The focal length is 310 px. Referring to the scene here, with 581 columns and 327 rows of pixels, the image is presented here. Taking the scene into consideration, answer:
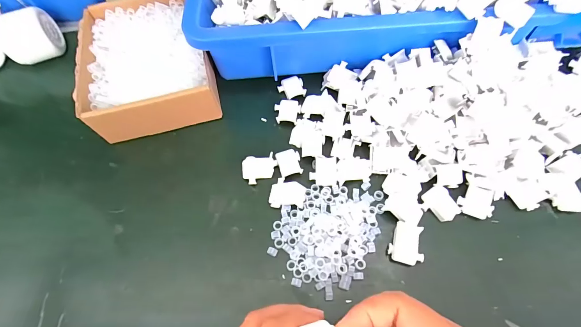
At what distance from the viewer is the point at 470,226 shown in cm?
28.2

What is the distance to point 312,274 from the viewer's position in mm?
265

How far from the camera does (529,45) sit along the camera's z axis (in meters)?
0.325

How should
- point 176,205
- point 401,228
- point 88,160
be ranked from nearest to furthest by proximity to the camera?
point 401,228
point 176,205
point 88,160

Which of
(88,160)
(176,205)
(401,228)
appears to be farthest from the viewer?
(88,160)

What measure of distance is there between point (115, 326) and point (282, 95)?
27.8cm

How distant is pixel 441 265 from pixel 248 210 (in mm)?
180

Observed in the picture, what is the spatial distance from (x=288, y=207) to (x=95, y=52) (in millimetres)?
285

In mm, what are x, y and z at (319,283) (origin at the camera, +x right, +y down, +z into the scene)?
(24, 102, 261)

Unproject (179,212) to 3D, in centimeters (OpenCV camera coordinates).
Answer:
(-10.9, 4.8, 30.3)

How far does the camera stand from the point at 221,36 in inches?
11.92

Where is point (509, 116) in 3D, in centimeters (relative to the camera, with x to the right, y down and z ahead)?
(19.8, -4.2, 27.9)

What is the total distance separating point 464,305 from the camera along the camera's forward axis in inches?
10.03

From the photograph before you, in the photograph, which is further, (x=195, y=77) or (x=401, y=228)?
(x=195, y=77)

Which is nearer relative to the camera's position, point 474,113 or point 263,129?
point 474,113

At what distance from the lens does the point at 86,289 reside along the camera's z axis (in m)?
0.274

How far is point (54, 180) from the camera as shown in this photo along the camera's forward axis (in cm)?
33.3

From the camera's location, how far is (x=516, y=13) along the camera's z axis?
280 mm

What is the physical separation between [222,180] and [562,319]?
1.027 ft

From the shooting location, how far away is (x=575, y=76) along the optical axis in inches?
13.65

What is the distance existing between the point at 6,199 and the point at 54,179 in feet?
0.169

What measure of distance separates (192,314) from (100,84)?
0.257m

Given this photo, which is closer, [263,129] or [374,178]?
[374,178]
